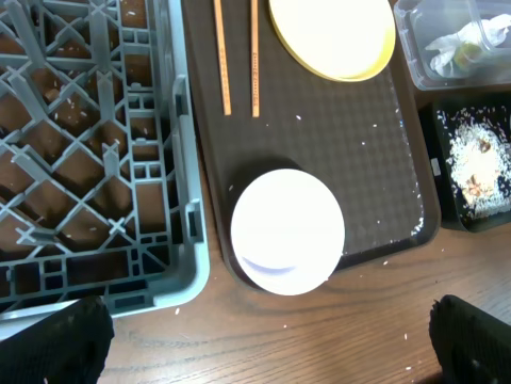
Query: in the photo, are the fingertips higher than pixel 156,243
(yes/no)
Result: no
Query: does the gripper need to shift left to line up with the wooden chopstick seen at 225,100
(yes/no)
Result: yes
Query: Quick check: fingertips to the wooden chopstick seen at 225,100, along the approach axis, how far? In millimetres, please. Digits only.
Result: 306
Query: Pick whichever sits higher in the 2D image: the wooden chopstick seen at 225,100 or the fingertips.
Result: the wooden chopstick seen at 225,100
